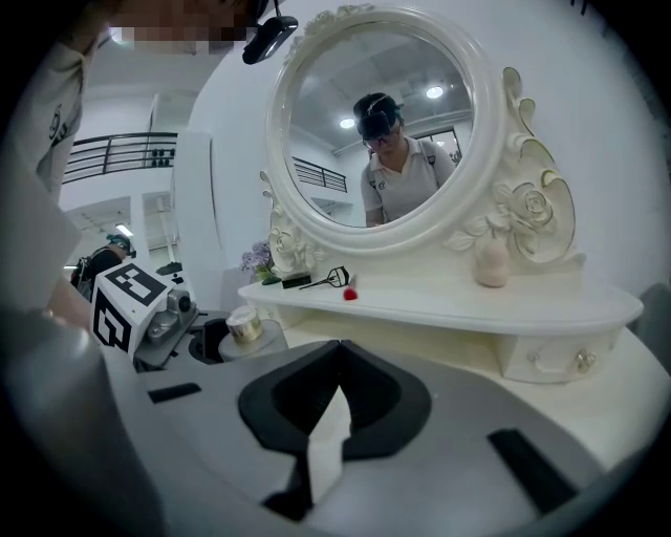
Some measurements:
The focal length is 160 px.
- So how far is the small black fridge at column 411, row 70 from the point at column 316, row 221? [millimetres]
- There isn't a small black fridge in this view.
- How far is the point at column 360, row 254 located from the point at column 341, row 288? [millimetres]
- roughly 73 millimetres
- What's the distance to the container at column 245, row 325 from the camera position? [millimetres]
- About 122 millimetres.
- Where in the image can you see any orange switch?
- I don't see the orange switch anywhere in the frame.
